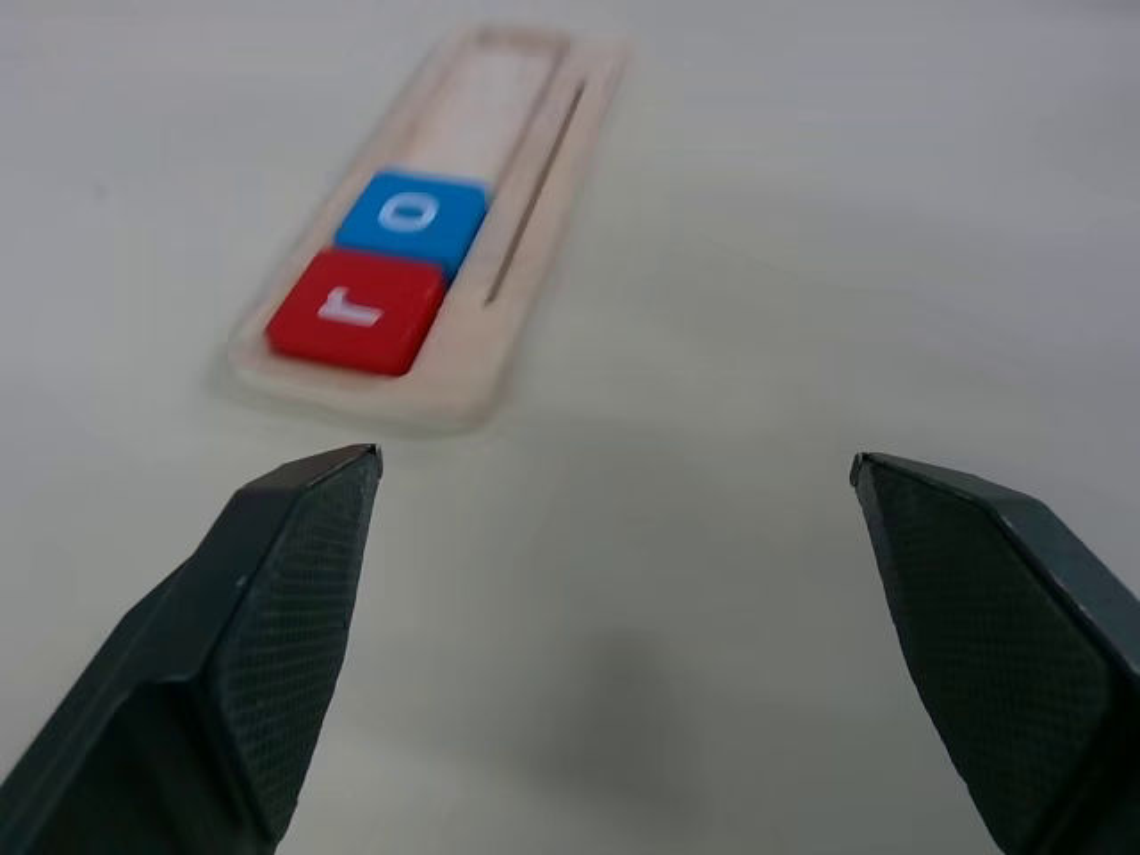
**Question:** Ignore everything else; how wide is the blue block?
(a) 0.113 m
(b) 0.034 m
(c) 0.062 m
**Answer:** b

